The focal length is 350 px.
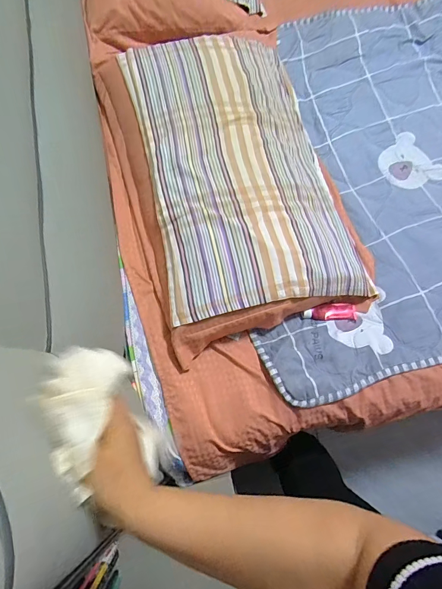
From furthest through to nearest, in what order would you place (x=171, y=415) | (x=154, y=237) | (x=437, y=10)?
(x=437, y=10) → (x=154, y=237) → (x=171, y=415)

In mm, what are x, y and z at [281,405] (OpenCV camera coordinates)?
(129, 238, 758)

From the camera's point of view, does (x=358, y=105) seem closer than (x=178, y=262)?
No

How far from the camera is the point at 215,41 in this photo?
93.1cm

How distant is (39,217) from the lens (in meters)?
0.55

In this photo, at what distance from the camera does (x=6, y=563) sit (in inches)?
8.73

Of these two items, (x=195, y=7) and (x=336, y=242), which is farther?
(x=195, y=7)

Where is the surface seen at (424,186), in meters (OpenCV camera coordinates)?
(0.589, -0.314, 1.024)

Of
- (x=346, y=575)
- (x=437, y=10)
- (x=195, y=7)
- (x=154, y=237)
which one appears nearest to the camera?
(x=346, y=575)

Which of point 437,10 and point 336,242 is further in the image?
point 437,10

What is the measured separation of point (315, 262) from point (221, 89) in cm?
49.9

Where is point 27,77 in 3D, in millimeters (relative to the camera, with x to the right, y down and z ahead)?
(-335, -375, 610)

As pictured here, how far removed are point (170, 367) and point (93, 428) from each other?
1.362ft

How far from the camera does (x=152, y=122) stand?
2.776 ft

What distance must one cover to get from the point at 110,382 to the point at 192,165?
0.59m

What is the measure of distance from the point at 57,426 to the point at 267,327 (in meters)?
0.53

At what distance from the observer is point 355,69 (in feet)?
3.60

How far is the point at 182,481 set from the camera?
0.79 m

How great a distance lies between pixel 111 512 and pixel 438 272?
0.96 meters

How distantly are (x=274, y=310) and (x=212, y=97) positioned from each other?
55.3 centimetres

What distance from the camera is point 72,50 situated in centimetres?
87.0

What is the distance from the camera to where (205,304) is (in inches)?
28.55

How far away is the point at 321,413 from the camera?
2.581 feet
